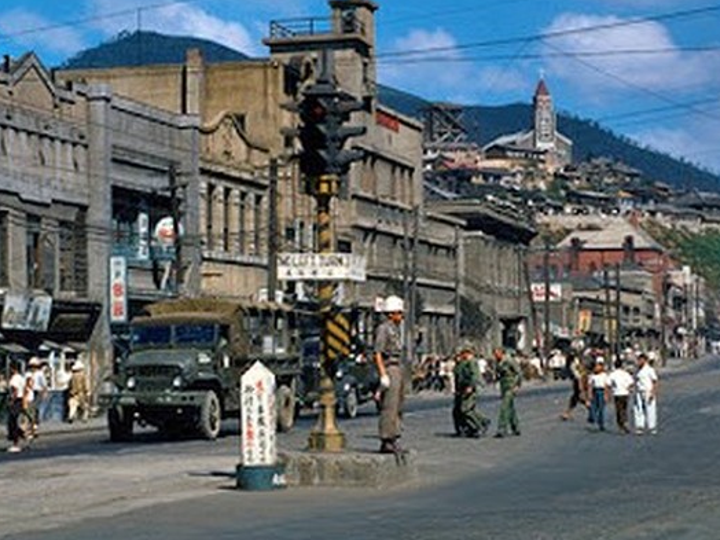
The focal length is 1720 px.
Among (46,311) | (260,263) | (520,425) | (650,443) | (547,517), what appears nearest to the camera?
(547,517)

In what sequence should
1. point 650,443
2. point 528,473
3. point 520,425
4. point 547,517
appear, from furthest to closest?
point 520,425, point 650,443, point 528,473, point 547,517

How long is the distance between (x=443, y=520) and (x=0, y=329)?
1361 inches

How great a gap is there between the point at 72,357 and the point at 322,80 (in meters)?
33.9

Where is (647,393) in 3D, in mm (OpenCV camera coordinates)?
(6384, 2740, 38732)

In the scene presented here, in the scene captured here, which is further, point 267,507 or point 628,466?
point 628,466

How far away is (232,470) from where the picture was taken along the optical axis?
1050 inches

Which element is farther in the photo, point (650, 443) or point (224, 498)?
point (650, 443)

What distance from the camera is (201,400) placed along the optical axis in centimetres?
3615

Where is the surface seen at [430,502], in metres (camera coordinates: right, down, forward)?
(0.85, 2.82, 21.12)

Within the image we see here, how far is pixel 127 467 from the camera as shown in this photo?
27.6 m

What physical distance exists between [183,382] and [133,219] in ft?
87.4

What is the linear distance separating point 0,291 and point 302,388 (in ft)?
37.4

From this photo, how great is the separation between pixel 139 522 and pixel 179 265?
42.8 metres

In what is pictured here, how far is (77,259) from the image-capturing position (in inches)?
2245

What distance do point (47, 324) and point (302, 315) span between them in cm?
1349

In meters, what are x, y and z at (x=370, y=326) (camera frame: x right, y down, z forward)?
(0.32, 1.80, 55.15)

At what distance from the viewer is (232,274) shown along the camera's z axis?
227ft

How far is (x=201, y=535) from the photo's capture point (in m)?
17.3

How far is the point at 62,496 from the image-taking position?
73.8 ft

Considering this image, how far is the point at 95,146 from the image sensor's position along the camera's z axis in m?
58.4

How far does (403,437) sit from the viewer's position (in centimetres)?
3727

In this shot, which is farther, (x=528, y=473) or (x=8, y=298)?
(x=8, y=298)
